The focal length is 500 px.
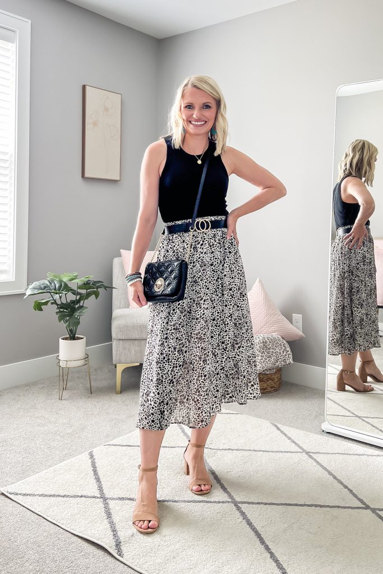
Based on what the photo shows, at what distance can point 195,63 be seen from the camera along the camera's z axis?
3.73 metres

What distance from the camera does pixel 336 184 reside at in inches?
97.7

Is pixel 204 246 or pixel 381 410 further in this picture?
pixel 381 410

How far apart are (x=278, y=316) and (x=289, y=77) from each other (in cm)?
154

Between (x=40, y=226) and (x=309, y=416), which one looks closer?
(x=309, y=416)

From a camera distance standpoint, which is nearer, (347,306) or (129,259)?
(347,306)

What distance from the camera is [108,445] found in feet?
7.55

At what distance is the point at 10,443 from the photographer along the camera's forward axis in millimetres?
2332

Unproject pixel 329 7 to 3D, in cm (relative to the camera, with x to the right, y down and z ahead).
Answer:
(83, -167, 302)

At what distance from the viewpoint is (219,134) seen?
5.77 feet

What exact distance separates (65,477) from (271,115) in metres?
2.55

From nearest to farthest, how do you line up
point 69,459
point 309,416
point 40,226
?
point 69,459 → point 309,416 → point 40,226

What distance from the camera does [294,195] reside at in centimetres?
329

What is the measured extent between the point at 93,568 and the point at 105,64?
126 inches

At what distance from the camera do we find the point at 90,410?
280 centimetres

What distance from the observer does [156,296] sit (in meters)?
1.67

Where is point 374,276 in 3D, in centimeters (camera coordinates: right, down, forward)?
(85, -5, 236)

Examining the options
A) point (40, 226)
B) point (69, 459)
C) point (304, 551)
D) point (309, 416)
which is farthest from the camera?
point (40, 226)

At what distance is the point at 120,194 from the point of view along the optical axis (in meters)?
3.80

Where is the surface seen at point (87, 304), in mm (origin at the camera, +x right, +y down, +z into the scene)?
(-749, 128, 3641)

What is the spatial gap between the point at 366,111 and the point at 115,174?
1.93 metres

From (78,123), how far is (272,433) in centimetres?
238

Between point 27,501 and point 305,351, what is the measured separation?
2.07 metres
